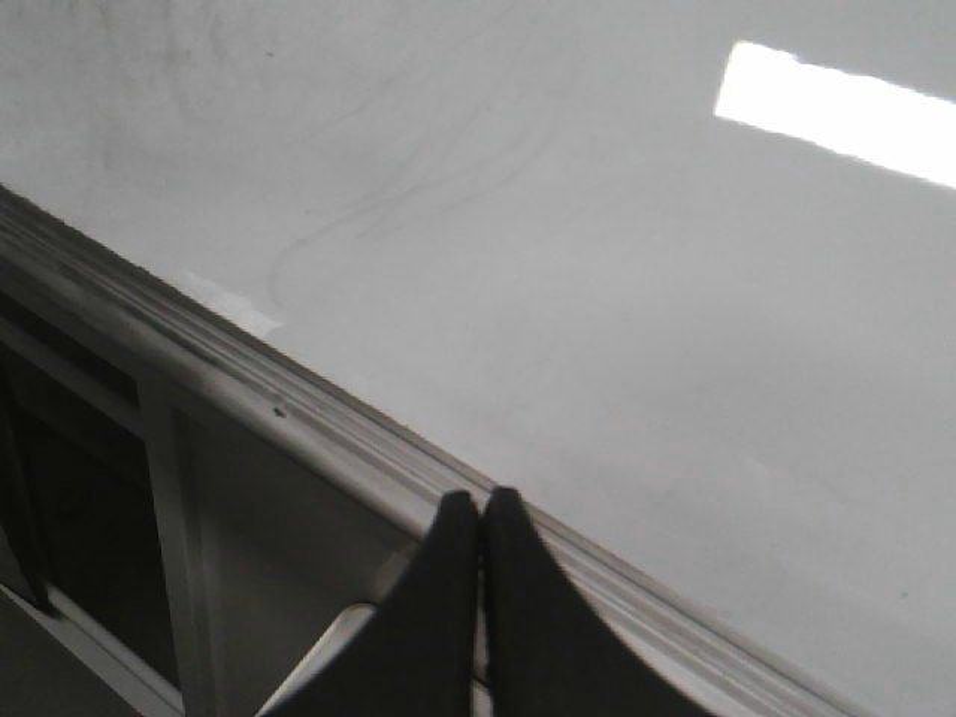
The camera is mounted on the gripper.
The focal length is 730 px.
Using the camera on my hand, how far up or down is the board @ (596,300) from where I point? Give it in centimeters. Just the number. Positive means down.
-2.1

Sideways adjustment for the board @ (596,300)? Give it in centimeters. Just the number. Positive means left.
-2.6

Is the board @ (596,300) still farther away than 9 cm along the line the tool tip is pointing?
no

